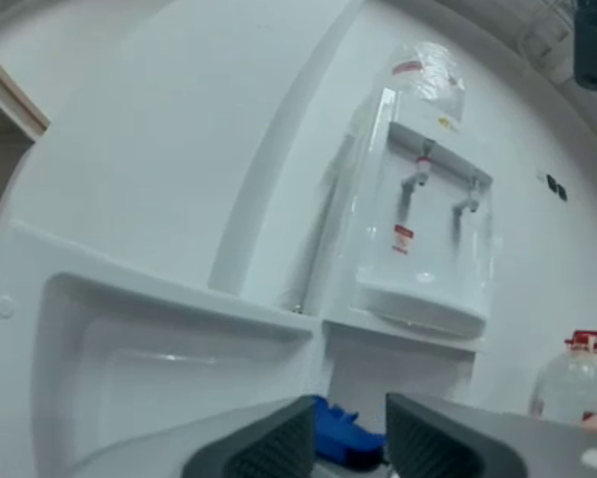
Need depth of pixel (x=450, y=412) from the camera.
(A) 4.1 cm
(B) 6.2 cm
(B) 6.2 cm
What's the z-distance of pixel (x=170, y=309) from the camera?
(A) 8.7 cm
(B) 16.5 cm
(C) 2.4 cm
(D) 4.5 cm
(B) 16.5 cm
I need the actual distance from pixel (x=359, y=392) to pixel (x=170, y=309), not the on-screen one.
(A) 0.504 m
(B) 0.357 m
(B) 0.357 m
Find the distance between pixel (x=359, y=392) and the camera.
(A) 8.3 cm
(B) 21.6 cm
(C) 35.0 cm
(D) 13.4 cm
(C) 35.0 cm
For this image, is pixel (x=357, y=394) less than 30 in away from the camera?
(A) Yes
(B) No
(A) Yes
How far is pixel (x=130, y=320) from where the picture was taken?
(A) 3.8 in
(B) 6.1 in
(B) 6.1 in
